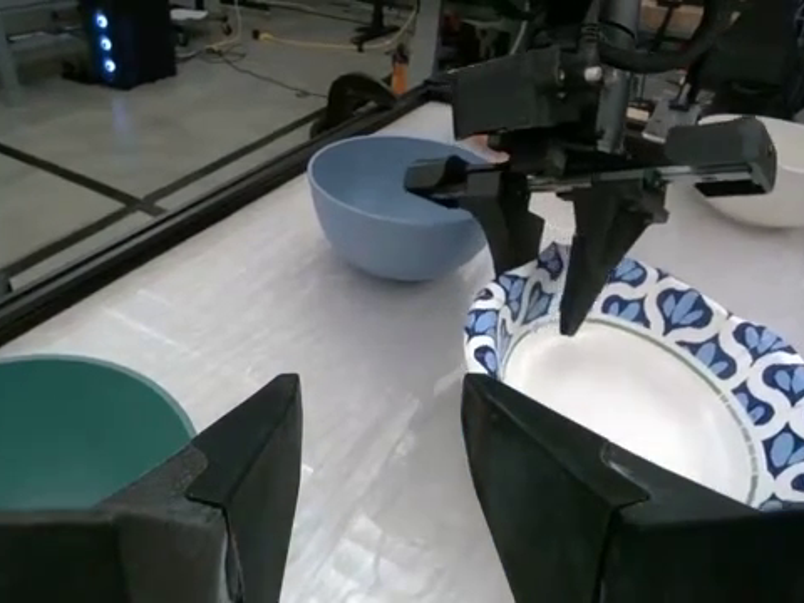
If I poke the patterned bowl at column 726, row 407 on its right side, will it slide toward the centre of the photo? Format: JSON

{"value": "yes"}

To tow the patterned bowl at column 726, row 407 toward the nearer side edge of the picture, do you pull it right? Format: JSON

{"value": "yes"}

